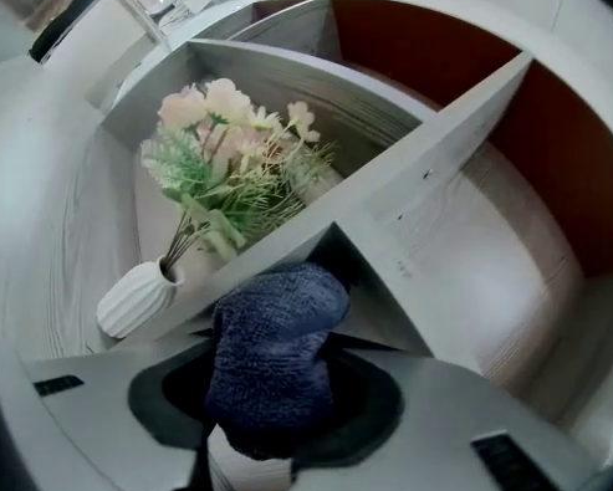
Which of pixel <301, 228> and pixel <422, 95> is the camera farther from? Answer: pixel <422, 95>
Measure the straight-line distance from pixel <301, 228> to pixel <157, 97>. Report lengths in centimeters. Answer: 58.5 centimeters
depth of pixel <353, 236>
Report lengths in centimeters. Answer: 6.7 centimeters
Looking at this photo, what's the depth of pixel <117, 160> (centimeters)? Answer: 28.7 centimeters
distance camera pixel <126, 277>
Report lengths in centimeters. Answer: 14.0 centimeters
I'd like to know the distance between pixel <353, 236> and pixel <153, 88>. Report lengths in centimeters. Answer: 60.1 centimeters
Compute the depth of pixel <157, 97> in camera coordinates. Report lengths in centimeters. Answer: 30.7 centimeters
